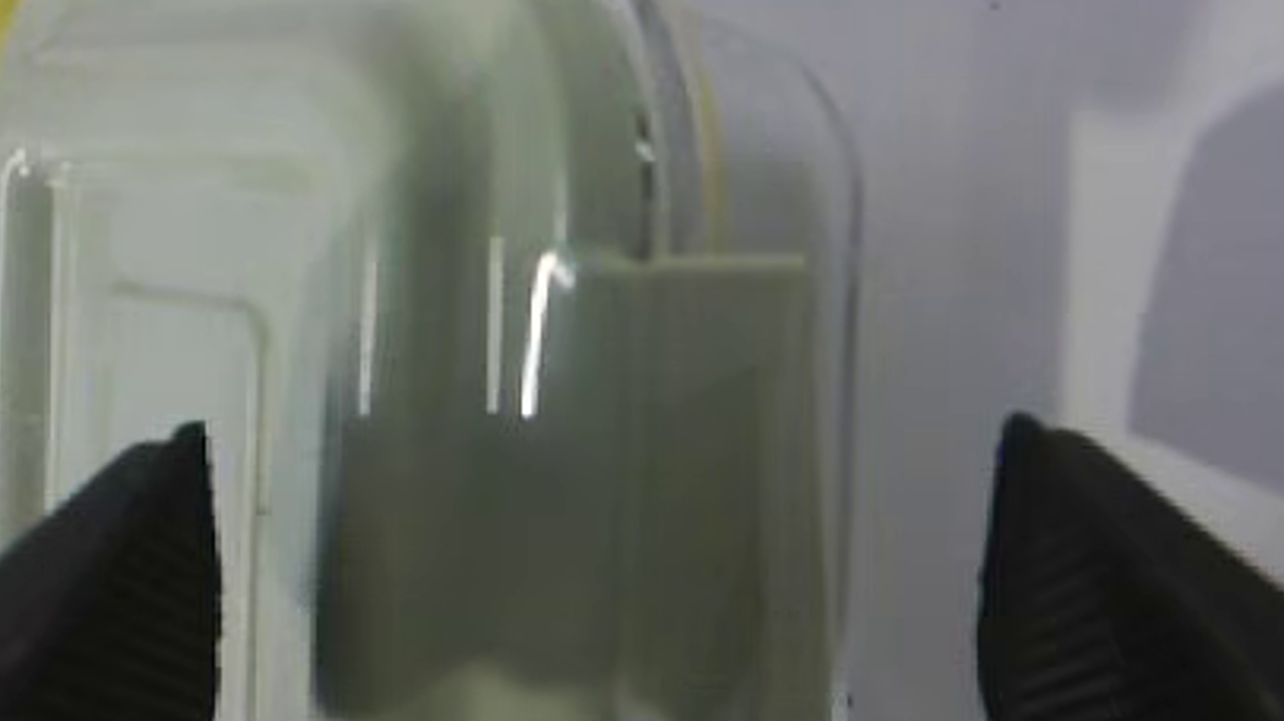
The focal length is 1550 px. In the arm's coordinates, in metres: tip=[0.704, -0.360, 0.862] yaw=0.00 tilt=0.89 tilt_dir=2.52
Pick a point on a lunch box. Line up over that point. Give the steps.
Lunch box: pixel (428, 456)
Where the gripper would land: (592, 529)
Error right in the image ≈ -0.006 m
Error up in the image ≈ 0.007 m
Image right, in the arm's axes = (cos(yaw), sin(yaw)) = (cos(0.00), sin(0.00)) = (1.000, 0.000)
Image up, in the arm's axes = (-sin(yaw), cos(yaw)) = (0.000, 1.000)
Move = error right * image right + error up * image up = -0.006 * (1.000, 0.000) + 0.007 * (0.000, 1.000) = (-0.006, 0.007) m
New position = tip + move = (0.704, -0.360) + (-0.006, 0.007) = (0.698, -0.353) m
Length of the move = sqrt((-0.006)^2 + 0.007^2) = 0.009 m
Lined up before moving (within 0.02 m)? 0.009 < 0.02, so yes
